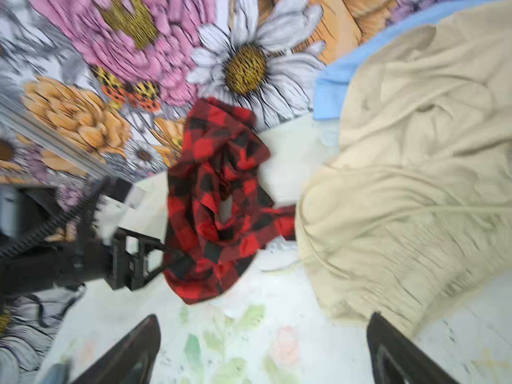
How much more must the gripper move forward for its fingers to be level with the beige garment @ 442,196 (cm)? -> 13.3 centimetres
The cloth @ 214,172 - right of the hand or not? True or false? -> false
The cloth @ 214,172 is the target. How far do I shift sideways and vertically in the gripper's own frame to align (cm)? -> 9.5 centimetres left, 6.1 centimetres down
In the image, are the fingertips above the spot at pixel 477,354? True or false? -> true
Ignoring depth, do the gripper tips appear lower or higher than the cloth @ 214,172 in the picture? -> lower
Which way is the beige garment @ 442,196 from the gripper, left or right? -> right
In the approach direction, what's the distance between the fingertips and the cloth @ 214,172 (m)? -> 0.354 metres
